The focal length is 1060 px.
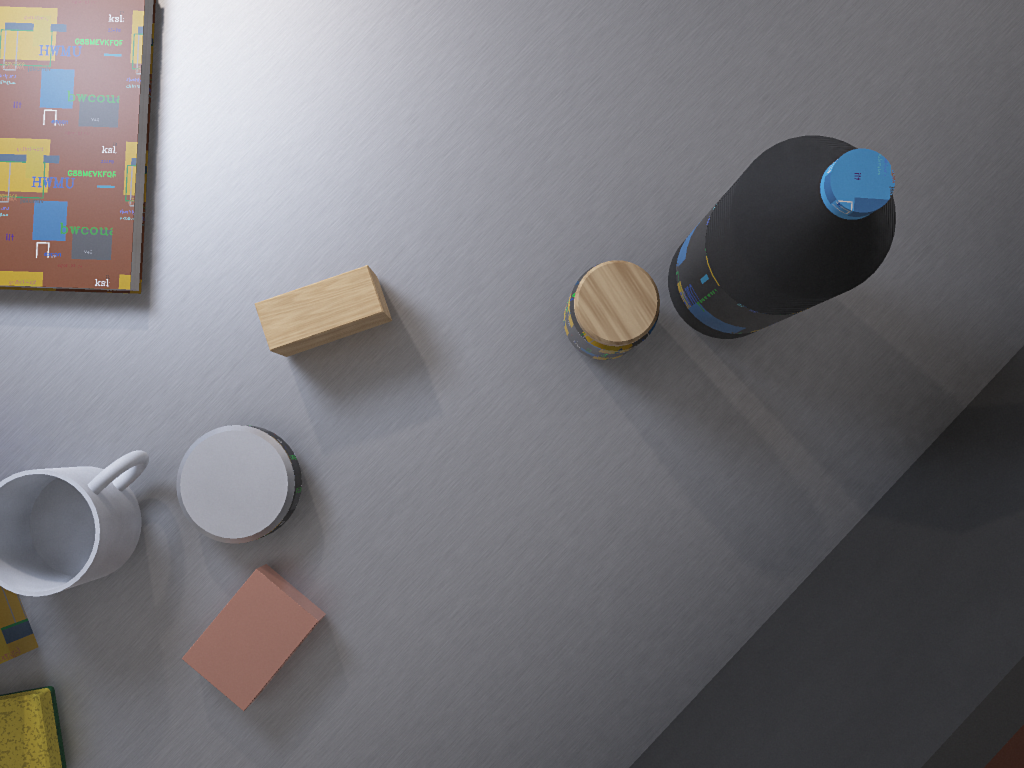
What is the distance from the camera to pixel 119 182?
0.779m

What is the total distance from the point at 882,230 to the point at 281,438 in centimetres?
45.2

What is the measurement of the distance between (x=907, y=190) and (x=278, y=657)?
58.0cm

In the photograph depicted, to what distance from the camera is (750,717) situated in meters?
0.667

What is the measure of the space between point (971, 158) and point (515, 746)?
22.03 inches

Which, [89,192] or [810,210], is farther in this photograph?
[89,192]

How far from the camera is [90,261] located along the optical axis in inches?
30.55

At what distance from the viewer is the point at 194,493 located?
75.6cm

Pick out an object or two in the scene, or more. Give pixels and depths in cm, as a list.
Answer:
- bottle (785,237): 53.8 cm
- jar (611,310): 69.0 cm

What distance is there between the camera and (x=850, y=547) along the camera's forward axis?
2.497 feet

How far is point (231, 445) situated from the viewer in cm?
75.8

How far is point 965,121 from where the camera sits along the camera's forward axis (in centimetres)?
80.6

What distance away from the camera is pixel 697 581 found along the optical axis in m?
0.788

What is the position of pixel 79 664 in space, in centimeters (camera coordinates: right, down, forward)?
(-32.0, 20.8, 78.4)

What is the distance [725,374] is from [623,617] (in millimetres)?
197

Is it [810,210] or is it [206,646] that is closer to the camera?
[810,210]

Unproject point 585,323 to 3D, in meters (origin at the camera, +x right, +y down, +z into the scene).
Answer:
(0.048, -0.039, 0.690)

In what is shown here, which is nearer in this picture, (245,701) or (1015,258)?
(245,701)
